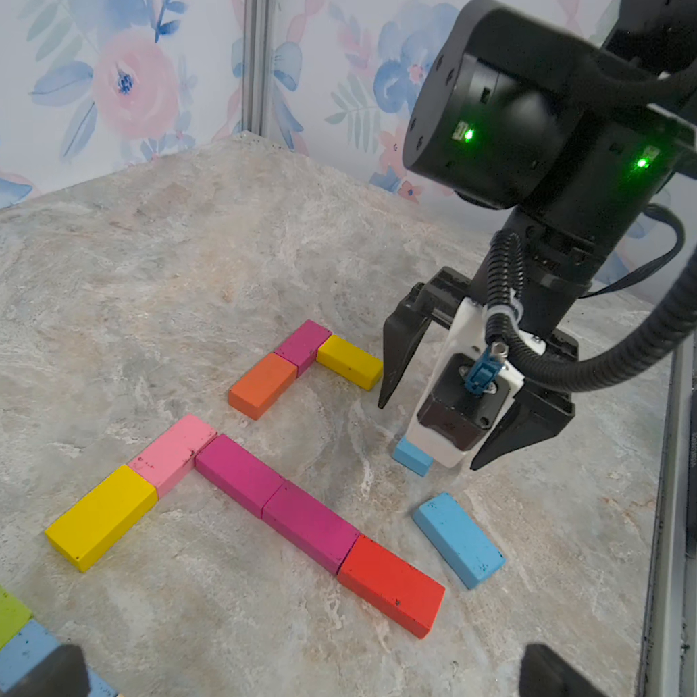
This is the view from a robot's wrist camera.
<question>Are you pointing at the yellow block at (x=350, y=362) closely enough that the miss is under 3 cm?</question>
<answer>No.</answer>
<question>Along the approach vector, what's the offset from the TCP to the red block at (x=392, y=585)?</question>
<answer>About 13.6 cm.</answer>
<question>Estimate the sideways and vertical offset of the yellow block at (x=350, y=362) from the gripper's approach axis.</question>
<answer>Right by 4.1 cm, then down by 6.5 cm.</answer>
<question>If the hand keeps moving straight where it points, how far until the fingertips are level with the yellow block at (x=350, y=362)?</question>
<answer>About 31.6 cm.</answer>
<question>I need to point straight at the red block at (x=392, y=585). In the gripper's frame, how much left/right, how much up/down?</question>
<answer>Right by 5.3 cm, then down by 12.8 cm.</answer>
